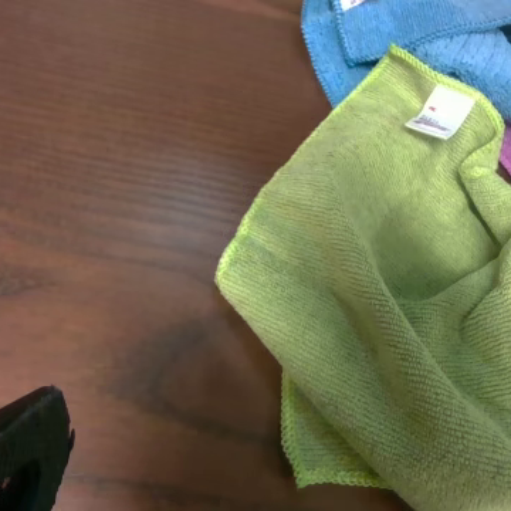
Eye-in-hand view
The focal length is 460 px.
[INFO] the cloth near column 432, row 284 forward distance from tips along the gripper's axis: 12 centimetres
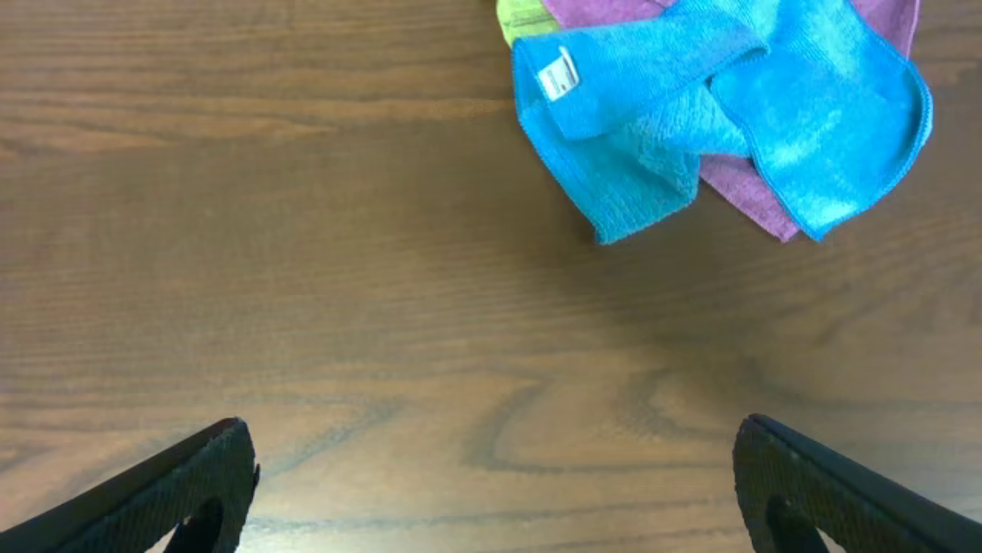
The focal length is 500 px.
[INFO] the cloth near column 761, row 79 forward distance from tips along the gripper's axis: 29 centimetres
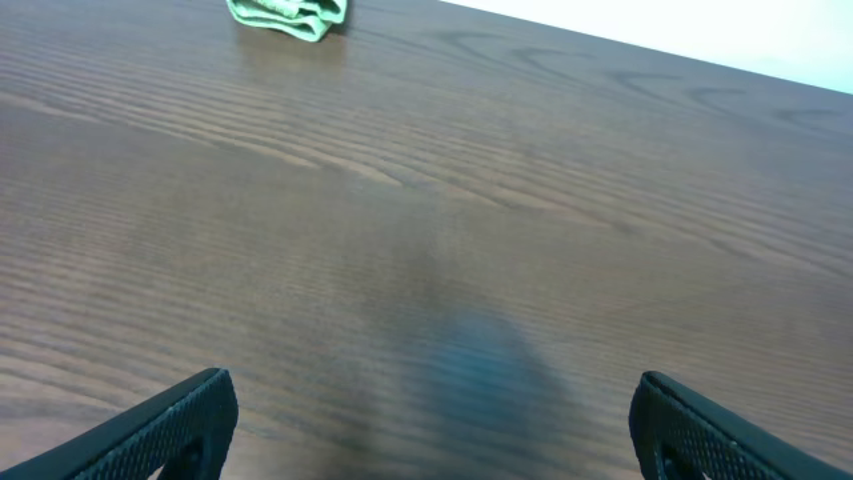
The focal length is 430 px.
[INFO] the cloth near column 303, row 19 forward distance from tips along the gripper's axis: 40 centimetres
